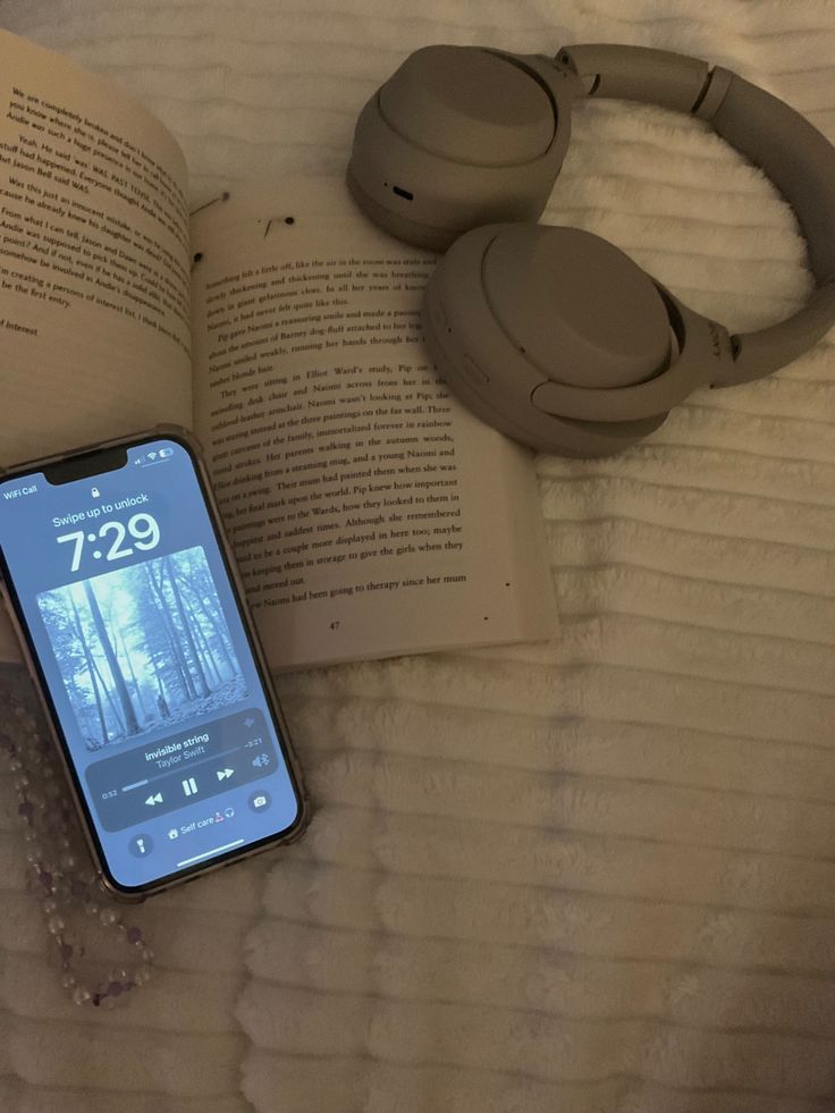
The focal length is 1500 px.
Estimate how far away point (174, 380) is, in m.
0.53
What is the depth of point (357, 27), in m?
0.62
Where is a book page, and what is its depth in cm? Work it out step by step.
Location: (349, 443)
Edges: (241, 194), (441, 647)
Size in pixels = √((441 − 241)² + (647 − 194)²) = 495 px
Actual size ≈ 17.8 cm
Depth = focal length × actual size / size in pixels = 1500 × 17.8 / 495 = 53.9 cm
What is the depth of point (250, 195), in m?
0.58
